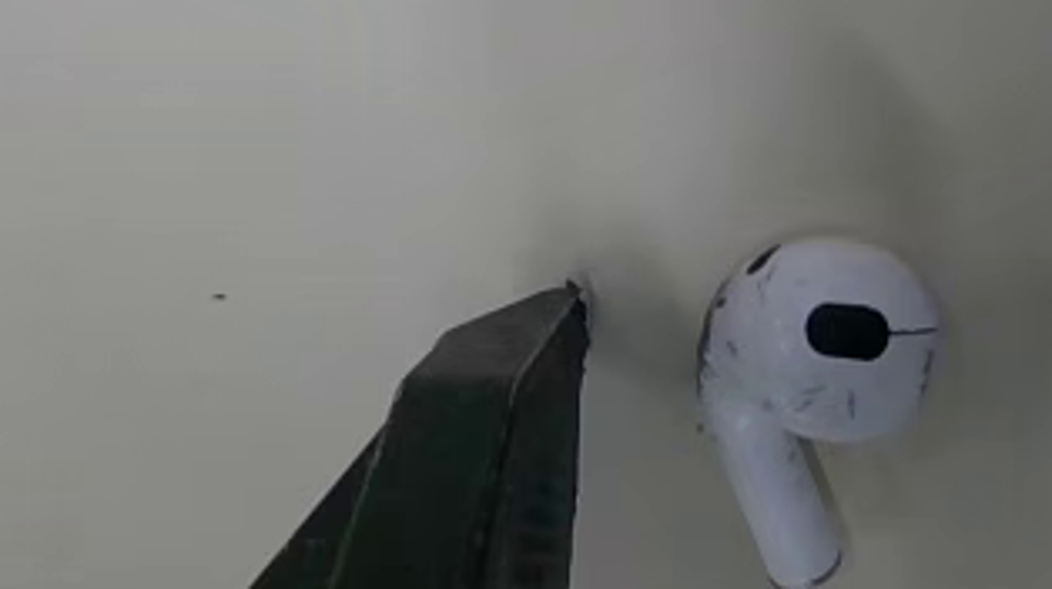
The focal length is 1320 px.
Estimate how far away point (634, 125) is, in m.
0.095
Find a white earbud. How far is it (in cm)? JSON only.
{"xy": [812, 366], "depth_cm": 9.6}
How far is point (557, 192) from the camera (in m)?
0.097
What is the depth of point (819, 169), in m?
0.096
